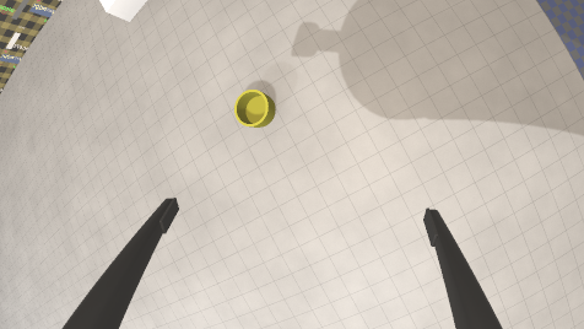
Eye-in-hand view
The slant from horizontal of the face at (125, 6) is 90 deg.
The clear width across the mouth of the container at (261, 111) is 3 centimetres.
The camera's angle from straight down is 18 deg.
